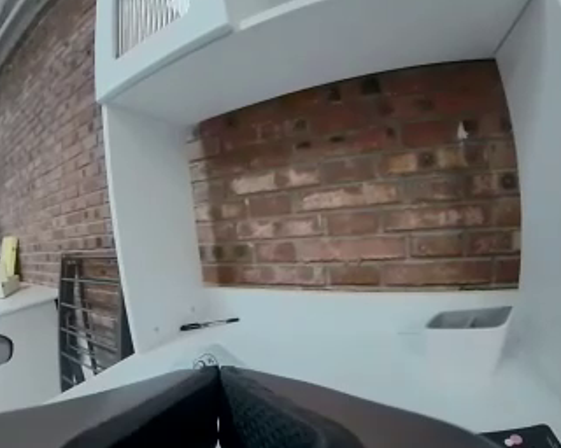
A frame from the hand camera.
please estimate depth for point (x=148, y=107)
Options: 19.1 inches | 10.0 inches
19.1 inches

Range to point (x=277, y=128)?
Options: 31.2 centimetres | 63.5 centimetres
63.5 centimetres

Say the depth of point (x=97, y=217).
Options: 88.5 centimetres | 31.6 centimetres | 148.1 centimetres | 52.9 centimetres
88.5 centimetres

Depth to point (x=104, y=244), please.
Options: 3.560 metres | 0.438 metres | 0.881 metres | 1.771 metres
0.881 metres

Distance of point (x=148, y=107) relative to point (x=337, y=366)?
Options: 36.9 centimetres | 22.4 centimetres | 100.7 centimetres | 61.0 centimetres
61.0 centimetres

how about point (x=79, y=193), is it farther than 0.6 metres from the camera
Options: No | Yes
Yes

